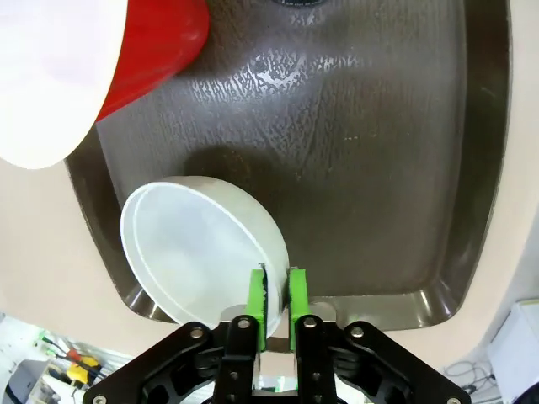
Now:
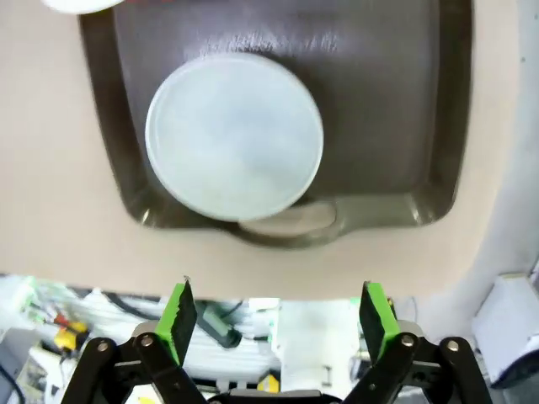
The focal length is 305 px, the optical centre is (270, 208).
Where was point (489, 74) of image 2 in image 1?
[516, 163]
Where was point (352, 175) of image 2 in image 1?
[354, 278]
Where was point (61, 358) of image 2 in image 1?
[73, 388]
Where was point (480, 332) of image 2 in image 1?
[496, 358]
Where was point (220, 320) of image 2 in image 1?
hidden
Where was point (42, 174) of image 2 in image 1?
[42, 248]
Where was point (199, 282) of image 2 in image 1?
hidden
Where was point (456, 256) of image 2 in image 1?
[463, 337]
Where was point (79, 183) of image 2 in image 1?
[78, 262]
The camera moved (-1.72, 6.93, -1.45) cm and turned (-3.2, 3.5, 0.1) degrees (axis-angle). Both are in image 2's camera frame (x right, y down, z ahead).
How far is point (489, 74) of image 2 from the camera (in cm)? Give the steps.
In image 1: (516, 163)
Lens distortion: too large to triangulate
Estimated depth ≈ 18.9 cm
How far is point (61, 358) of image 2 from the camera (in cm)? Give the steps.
In image 1: (73, 388)
Lens distortion: too large to triangulate
Estimated depth ≈ 75.9 cm
